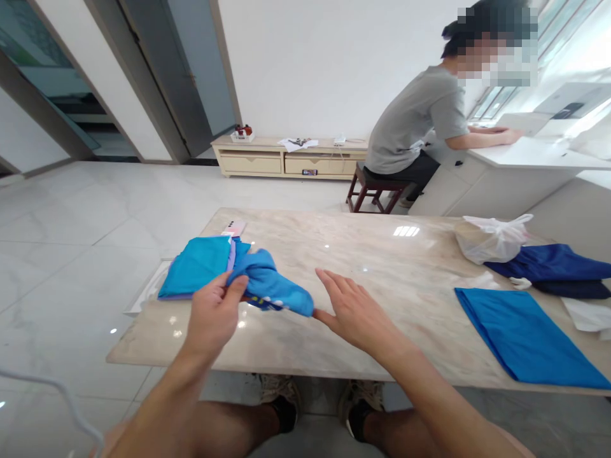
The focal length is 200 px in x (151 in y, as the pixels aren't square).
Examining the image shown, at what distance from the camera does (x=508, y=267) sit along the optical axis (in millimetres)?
643

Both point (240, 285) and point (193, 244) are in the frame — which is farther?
point (193, 244)

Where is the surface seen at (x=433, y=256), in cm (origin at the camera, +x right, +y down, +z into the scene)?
(43.6, 12.4, 69.4)

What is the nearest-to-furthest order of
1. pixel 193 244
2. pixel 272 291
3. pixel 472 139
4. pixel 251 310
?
pixel 272 291
pixel 251 310
pixel 193 244
pixel 472 139

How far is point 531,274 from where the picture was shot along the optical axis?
0.609 metres

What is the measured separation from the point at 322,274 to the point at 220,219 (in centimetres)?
61.7

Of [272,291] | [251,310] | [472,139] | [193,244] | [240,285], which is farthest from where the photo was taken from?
[472,139]

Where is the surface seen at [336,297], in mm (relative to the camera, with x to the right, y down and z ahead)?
(50, 149, 323)

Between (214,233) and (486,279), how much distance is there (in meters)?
0.933

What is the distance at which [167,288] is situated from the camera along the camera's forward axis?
1.669 feet

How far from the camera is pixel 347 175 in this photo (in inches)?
79.82

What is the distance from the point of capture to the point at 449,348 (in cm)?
45.7

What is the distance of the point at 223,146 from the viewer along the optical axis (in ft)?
6.003

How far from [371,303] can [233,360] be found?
35.7 cm

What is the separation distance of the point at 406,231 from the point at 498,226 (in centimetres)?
25.6

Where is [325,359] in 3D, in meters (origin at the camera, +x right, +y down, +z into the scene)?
(0.041, 0.375, 0.428)

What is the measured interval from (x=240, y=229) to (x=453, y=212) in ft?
3.535

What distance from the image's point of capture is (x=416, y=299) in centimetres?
55.3

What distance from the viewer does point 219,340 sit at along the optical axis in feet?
0.762

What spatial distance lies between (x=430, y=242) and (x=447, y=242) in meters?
0.066

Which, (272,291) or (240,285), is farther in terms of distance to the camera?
(272,291)

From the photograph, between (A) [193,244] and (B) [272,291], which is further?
(A) [193,244]

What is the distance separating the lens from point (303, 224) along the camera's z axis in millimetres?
818
